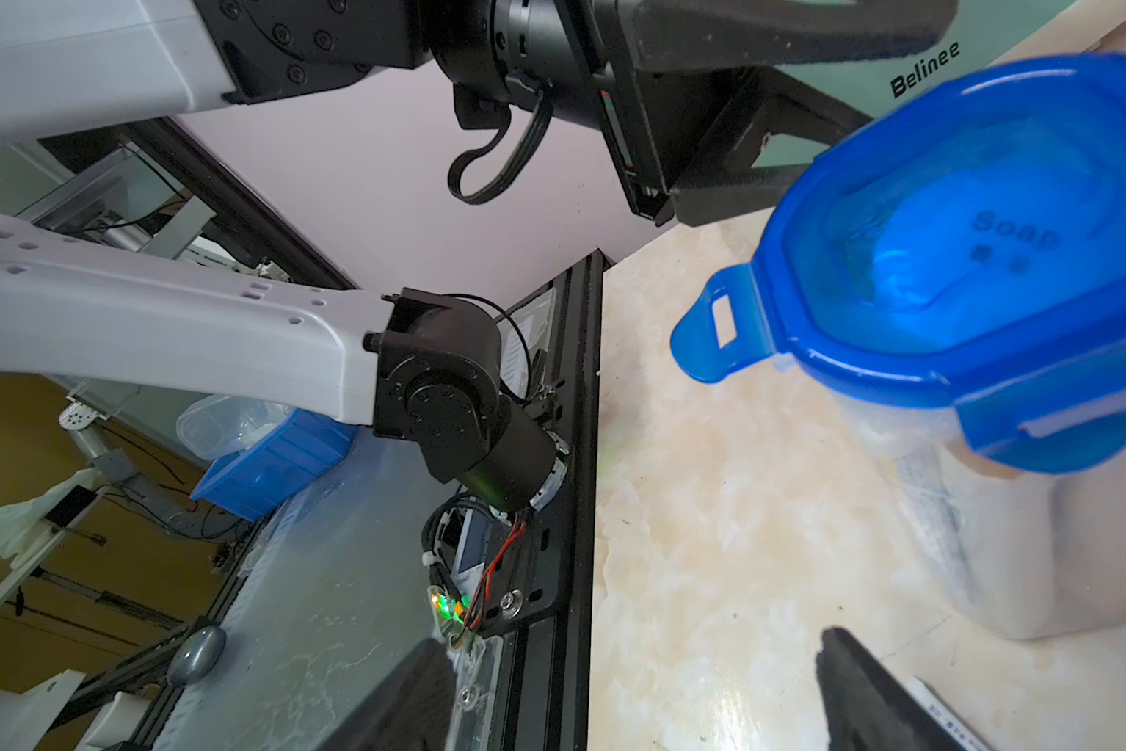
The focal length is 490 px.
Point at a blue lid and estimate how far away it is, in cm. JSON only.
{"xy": [992, 262], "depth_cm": 9.5}
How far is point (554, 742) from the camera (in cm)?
24.9
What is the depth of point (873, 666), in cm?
8.5
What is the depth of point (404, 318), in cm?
30.1
